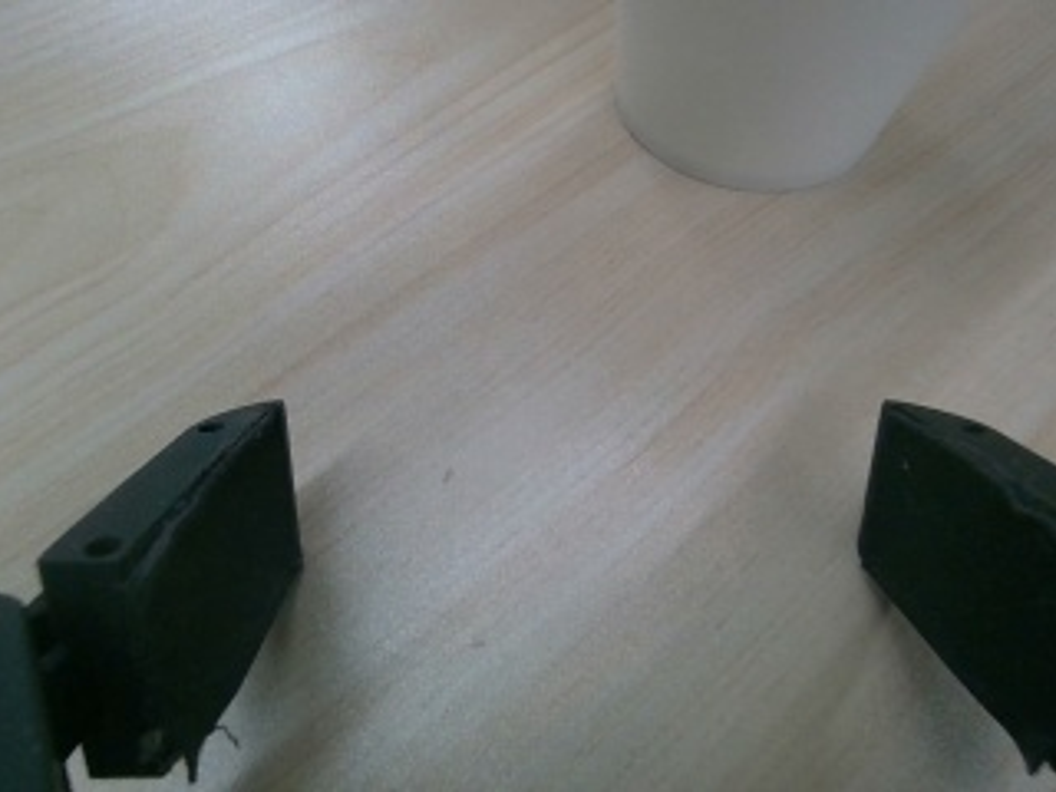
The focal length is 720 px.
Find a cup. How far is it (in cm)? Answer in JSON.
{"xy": [763, 84], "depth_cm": 11.6}
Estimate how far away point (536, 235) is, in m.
0.131
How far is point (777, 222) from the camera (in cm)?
13.3
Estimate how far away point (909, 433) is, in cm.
8.1
